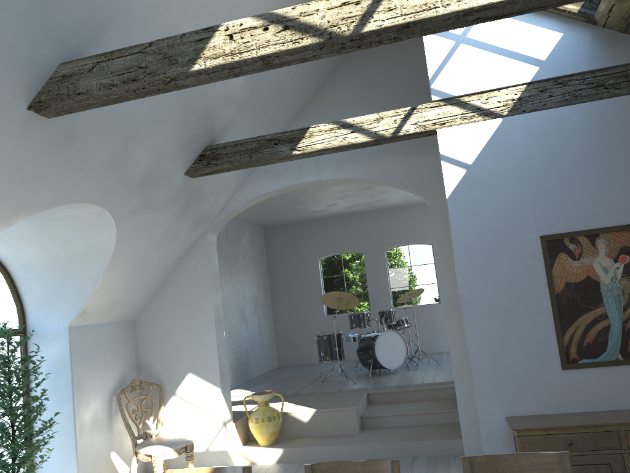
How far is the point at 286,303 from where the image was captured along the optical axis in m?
11.4

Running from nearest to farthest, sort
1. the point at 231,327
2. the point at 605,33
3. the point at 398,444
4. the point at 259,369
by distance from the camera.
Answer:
the point at 605,33 < the point at 398,444 < the point at 231,327 < the point at 259,369

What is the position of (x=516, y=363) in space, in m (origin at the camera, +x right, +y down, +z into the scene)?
(1.59, 0.99, 4.29)

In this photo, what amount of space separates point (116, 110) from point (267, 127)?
2206mm

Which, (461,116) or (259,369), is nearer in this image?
(461,116)

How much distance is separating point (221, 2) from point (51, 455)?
4.49m

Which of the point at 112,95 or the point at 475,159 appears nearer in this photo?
the point at 112,95

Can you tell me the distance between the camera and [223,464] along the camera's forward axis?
20.1 ft

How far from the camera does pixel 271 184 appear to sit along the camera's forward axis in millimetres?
6263

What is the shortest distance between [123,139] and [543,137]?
3293mm

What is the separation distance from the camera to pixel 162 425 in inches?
243

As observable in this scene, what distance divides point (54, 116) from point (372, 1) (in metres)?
2.06

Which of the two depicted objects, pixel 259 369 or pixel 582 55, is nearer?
pixel 582 55

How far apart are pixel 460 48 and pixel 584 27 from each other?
3.18 feet

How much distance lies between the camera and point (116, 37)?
11.2 feet

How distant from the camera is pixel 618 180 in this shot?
166 inches

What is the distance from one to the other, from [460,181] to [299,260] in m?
7.17

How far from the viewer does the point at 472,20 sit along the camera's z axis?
2.78m

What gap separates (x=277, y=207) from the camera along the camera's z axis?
943 centimetres

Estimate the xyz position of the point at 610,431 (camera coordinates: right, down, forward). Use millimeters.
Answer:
(2056, 1357, 3803)

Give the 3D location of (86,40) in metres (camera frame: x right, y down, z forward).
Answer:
(-1.36, -1.16, 3.24)

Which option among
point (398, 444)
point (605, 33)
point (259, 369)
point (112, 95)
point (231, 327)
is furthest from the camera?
point (259, 369)

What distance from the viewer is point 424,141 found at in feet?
19.3
